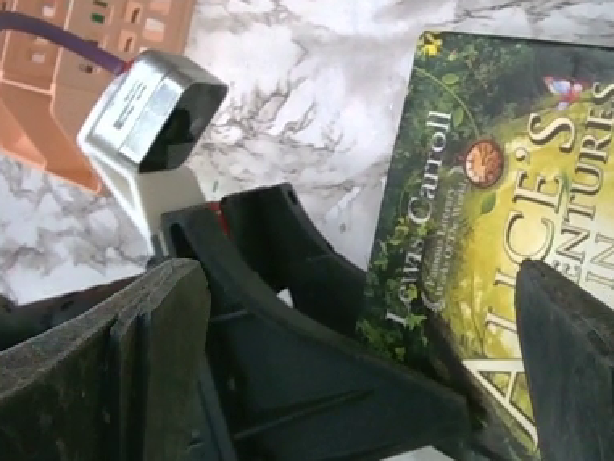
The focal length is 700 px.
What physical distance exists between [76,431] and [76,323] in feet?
0.081

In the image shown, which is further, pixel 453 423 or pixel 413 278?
pixel 413 278

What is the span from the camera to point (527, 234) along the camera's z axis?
8.99 inches

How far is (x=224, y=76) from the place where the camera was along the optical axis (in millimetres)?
488

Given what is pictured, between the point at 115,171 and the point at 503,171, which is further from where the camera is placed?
the point at 115,171

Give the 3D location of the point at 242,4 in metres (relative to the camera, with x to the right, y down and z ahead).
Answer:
(-0.044, -0.156, 0.481)

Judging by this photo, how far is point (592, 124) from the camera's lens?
21.1 cm

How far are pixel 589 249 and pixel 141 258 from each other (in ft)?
1.277

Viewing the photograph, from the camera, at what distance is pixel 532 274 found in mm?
131

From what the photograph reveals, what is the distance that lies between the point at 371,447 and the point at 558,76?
14.0cm

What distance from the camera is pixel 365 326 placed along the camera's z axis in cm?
28.2

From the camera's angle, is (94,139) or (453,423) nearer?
(453,423)

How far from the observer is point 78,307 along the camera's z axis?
0.284 m

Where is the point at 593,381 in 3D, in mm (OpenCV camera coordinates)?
(38, 20, 91)

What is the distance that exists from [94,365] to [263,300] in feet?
0.460

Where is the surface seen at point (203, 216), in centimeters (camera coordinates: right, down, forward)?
(-3.4, -0.5, 24.2)

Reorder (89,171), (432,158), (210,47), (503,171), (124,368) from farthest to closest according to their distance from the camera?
(89,171)
(210,47)
(432,158)
(503,171)
(124,368)

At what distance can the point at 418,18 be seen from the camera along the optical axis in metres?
0.380

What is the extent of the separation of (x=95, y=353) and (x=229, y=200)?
0.204m

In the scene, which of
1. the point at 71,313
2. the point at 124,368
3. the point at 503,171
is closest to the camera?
the point at 124,368

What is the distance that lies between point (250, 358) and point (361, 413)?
4.2cm

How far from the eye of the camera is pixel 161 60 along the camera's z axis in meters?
0.265

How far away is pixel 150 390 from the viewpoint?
11.8cm
